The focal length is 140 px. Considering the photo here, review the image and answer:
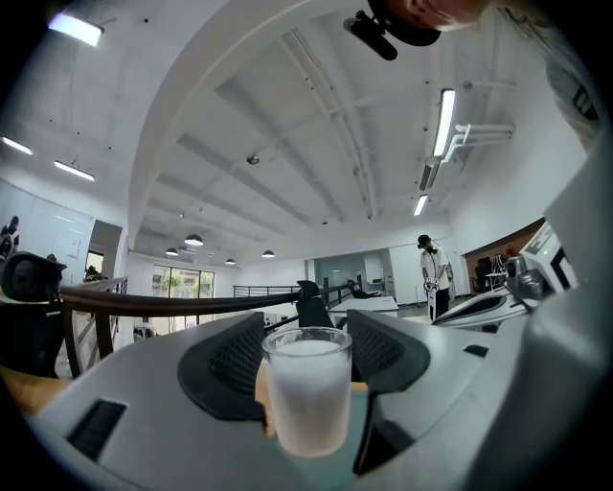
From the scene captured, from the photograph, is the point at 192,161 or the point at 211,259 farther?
the point at 211,259

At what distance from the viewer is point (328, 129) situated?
2.252m

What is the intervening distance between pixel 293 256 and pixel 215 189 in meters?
4.232

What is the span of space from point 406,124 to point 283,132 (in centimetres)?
221.9

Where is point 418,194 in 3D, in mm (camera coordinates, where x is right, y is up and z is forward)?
(3564, 1578, 3787)

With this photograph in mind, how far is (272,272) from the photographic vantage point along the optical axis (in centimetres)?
694.8

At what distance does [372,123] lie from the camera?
75.22 inches

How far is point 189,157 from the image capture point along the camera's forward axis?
97.71 inches

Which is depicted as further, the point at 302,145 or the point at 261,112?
the point at 302,145

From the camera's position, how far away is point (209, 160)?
8.564 feet

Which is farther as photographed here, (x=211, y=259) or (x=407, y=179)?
(x=211, y=259)

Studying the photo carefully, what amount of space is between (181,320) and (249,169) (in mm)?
8228

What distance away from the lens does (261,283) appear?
23.120 ft

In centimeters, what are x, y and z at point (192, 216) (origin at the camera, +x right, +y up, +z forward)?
(-422.4, 102.8, 453.3)

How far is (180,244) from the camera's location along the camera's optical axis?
18.454 feet

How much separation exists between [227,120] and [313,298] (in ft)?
10.400

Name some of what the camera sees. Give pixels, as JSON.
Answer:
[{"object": "cup", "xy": [306, 398]}]

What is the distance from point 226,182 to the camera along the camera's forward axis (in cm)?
354.5
